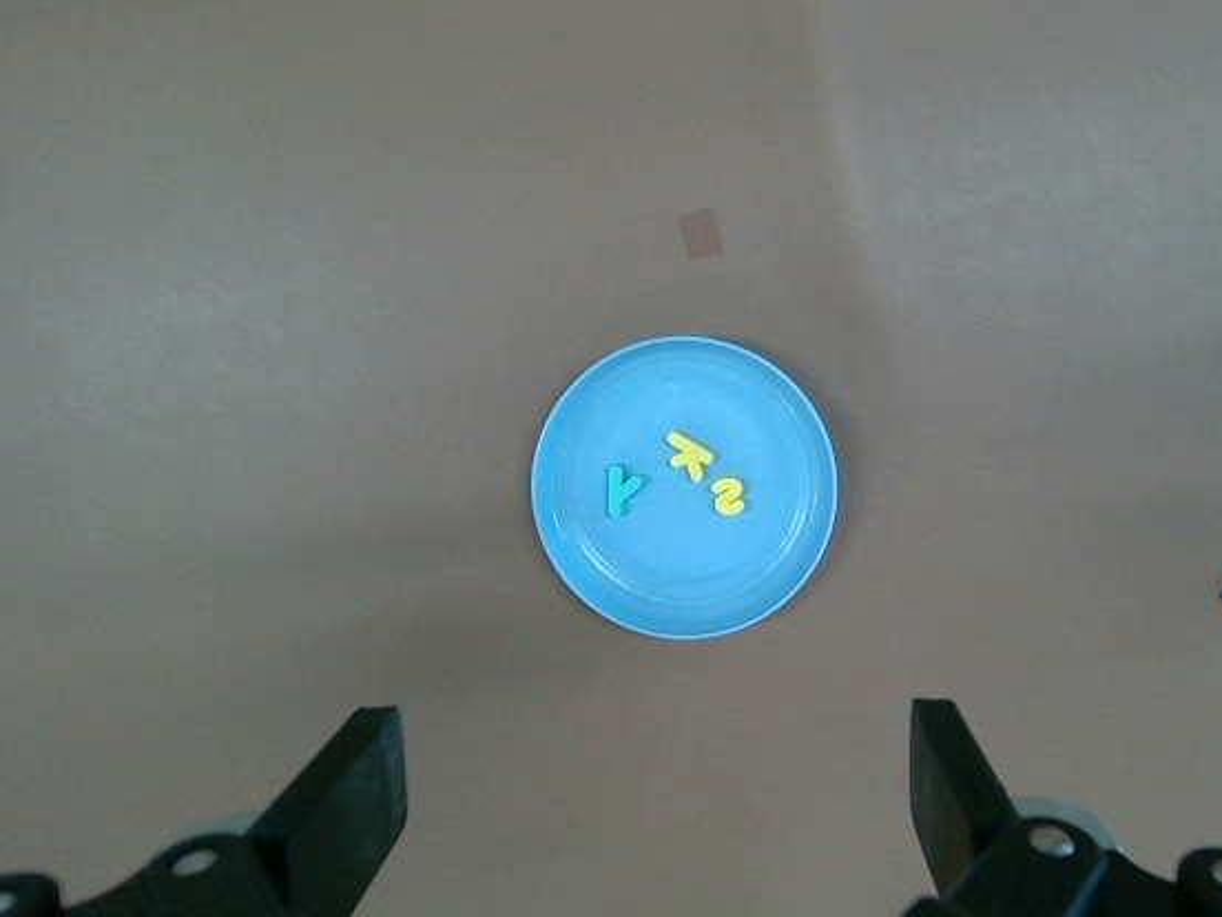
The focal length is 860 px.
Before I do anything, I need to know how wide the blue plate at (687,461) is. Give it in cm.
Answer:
Roughly 19.7cm
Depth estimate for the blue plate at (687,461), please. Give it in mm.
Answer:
Roughly 568mm
